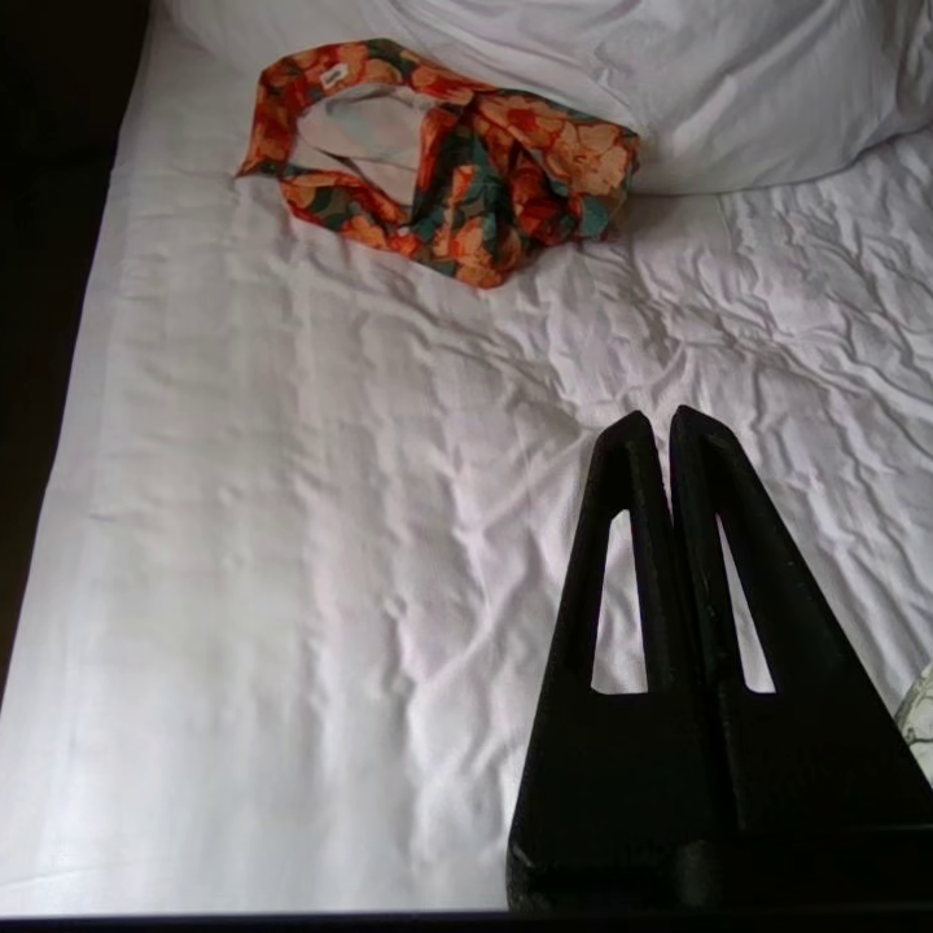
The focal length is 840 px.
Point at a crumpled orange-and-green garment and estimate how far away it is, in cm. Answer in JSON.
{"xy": [445, 156], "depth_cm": 85.5}
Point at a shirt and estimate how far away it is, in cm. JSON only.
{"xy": [502, 174], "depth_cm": 85.3}
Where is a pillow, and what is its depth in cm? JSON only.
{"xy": [743, 77], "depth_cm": 91.3}
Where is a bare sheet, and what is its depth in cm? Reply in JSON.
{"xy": [341, 520], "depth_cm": 71.4}
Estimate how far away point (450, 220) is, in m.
0.88
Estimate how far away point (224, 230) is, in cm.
90.7
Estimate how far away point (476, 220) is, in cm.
86.0
